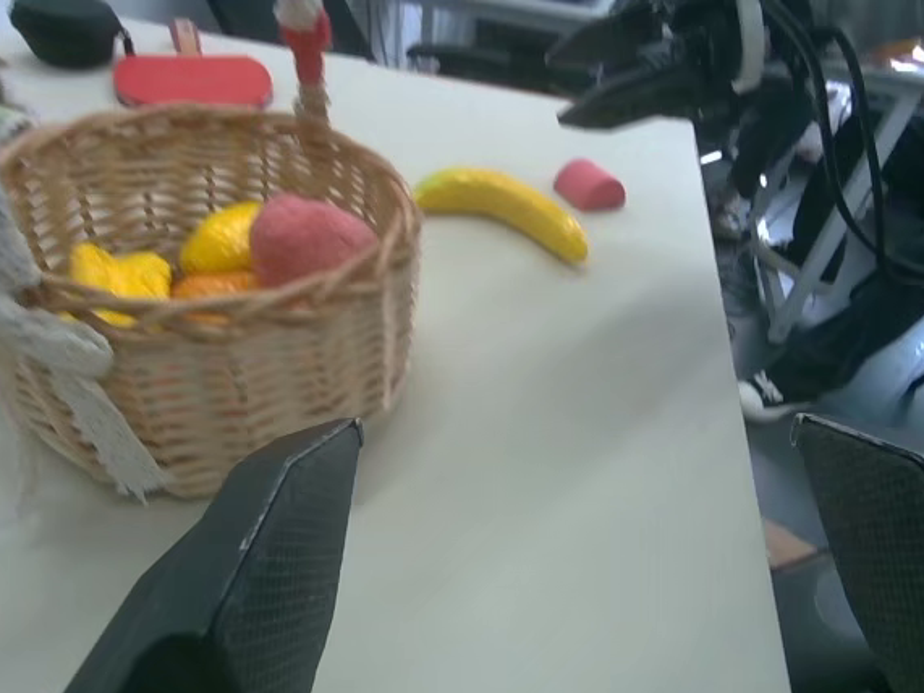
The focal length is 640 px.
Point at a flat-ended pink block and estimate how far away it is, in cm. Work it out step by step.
Pixel: (583, 185)
Edges: (561, 169), (617, 208)
Size in the image = √((617 − 561)² + (208 − 169)²) = 68 px
True size ≈ 5.9 cm
Depth = focal length × true size ÷ size in the image = 640 × 5.9 ÷ 68 = 55.5 cm
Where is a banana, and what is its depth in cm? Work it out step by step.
Pixel: (458, 190)
Edges: (427, 178), (584, 236)
Size in the image = √((584 − 427)² + (236 − 178)²) = 167 px
True size ≈ 13.1 cm
Depth = focal length × true size ÷ size in the image = 640 × 13.1 ÷ 167 = 50.2 cm
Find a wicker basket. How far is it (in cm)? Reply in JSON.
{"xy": [292, 357], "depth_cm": 23.2}
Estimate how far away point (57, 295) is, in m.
0.205
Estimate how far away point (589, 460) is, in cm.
33.1
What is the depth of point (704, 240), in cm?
52.8
